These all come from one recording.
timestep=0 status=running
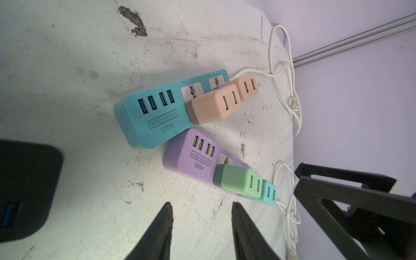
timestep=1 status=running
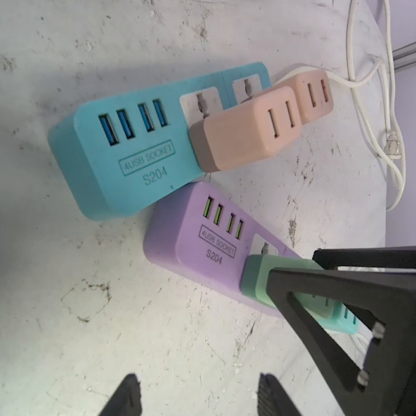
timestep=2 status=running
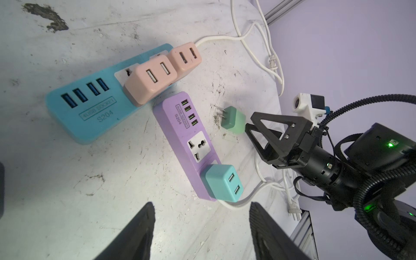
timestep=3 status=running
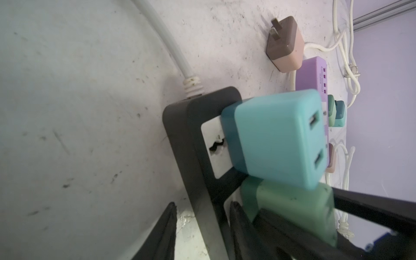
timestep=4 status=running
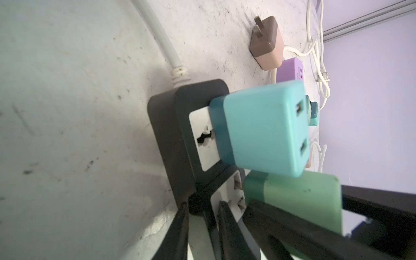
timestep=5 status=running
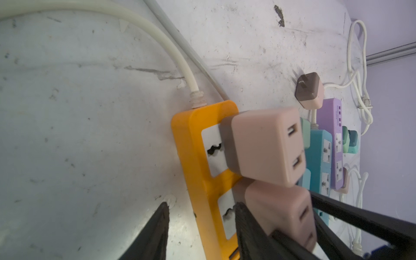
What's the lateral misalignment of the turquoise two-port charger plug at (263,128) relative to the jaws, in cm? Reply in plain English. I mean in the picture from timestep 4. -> Roughly 3cm to the right for the turquoise two-port charger plug at (263,128).
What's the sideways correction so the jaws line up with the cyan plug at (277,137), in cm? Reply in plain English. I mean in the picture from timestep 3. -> 3cm to the right to line up with the cyan plug at (277,137).
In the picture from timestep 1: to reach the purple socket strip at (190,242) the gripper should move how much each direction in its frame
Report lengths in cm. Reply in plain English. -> You'd move 1cm to the left, 1cm up and 8cm forward.
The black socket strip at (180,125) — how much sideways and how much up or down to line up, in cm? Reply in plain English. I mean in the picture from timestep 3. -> You'd go 1cm to the left and 5cm up.
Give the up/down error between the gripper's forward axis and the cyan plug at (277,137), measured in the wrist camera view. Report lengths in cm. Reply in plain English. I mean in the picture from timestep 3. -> It's 6cm up.
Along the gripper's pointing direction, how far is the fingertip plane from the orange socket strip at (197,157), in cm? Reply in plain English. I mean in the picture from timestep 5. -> 2cm along the approach axis.
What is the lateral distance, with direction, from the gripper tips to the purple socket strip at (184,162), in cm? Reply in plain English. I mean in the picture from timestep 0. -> Best guess: 2cm to the left.
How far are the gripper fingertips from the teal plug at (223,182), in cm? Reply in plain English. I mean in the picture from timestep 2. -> I estimate 9cm.
